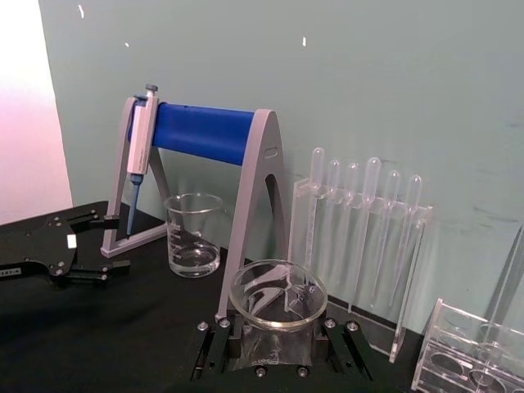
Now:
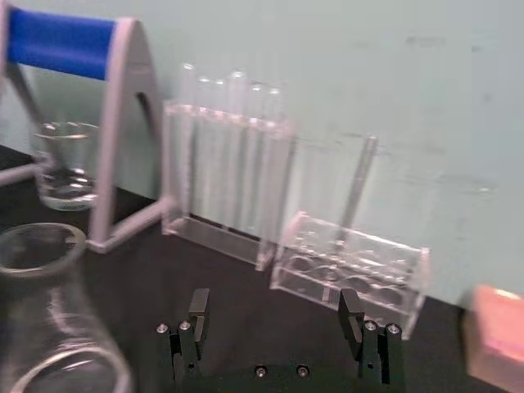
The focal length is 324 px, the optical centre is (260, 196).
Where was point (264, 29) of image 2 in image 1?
[397, 111]
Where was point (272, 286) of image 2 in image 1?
[412, 387]
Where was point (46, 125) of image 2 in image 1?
[176, 197]
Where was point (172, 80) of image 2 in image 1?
[294, 158]
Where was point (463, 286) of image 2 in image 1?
out of view
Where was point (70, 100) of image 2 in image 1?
[193, 172]
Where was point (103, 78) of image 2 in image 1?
[241, 163]
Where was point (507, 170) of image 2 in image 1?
out of view
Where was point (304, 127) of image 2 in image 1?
[442, 209]
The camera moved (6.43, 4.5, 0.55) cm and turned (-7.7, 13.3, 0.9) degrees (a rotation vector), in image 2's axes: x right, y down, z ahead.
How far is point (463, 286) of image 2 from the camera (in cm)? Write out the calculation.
Match in image 1: out of view, so can't triangulate
Estimated depth ≈ 37.9 cm
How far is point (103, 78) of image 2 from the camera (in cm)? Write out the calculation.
Match in image 1: (241, 163)
Lens distortion: small
Without the rotation = (241, 163) rotated by (7.7, -13.3, -0.9) degrees = (161, 116)
Parallax in x = 161 - 103 = 58 px
Pixels from centre = 161 - 260 = -99 px
Depth = (focal length × move right - pixels from centre × move ahead) / parallax = (324 × 6.43 - (-99) × 0.55) / 58 = (2083.32 - (-54.45)) / 58 = 2137.77 / 58 = 36.9 cm
